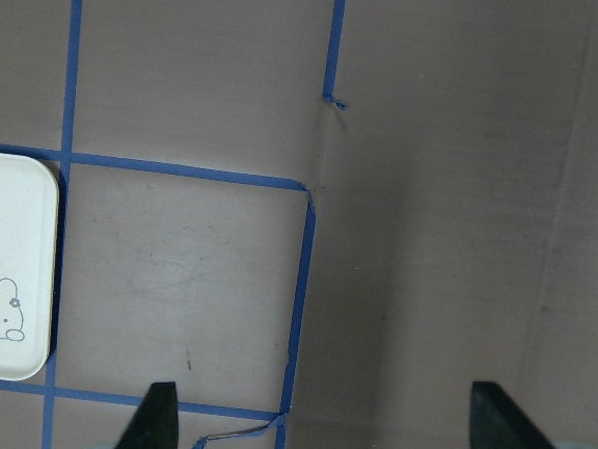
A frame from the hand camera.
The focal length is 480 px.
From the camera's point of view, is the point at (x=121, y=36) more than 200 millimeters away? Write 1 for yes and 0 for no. 1
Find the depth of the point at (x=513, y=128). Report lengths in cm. roughly 46.2 centimeters
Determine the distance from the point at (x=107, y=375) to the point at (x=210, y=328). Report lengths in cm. roughly 11.6 centimeters
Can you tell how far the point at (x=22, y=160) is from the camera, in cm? roughly 45.0 centimeters
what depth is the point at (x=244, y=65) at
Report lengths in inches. roughly 17.6 inches
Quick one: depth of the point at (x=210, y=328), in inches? roughly 19.0 inches
